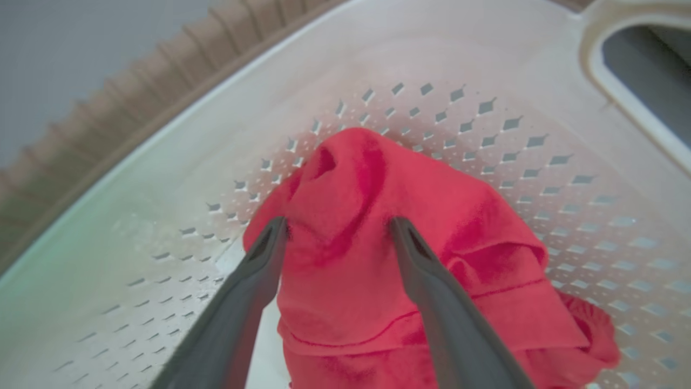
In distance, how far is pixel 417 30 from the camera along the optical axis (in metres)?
0.090

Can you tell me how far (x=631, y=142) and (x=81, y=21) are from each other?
413mm

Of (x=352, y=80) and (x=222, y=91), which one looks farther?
(x=352, y=80)

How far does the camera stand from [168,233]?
4.70 inches

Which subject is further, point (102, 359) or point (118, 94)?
point (102, 359)

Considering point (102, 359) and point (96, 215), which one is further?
point (102, 359)

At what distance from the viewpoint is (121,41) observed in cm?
23.3

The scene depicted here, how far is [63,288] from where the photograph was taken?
0.303 ft

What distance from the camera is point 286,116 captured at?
0.113 metres

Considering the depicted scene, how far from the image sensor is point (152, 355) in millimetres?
172

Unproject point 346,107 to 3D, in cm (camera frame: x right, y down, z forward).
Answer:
(0.0, -4.8, 12.5)

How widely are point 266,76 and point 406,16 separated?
5.2 centimetres

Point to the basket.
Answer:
[486,64]

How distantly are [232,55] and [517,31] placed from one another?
91 millimetres

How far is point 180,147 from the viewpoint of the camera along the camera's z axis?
9.3 cm

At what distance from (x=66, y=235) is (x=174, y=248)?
50 millimetres

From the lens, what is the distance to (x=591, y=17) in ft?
0.222

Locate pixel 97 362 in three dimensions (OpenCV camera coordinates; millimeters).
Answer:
(-134, 84, 133)
